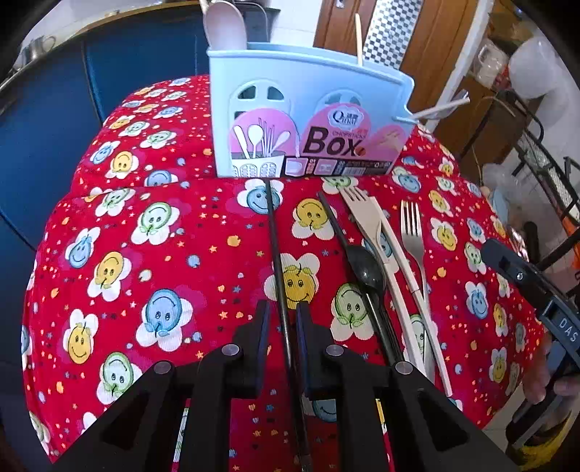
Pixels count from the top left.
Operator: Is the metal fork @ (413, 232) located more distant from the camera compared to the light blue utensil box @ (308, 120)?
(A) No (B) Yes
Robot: B
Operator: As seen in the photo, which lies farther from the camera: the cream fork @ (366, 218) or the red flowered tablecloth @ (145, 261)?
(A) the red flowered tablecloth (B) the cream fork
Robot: B
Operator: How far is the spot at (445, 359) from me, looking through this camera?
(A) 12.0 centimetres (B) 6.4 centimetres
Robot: A
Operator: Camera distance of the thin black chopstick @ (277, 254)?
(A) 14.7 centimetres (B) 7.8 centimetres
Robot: A
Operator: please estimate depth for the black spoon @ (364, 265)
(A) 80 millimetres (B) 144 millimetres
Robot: B
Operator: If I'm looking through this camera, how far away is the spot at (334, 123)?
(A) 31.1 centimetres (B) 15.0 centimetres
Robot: B
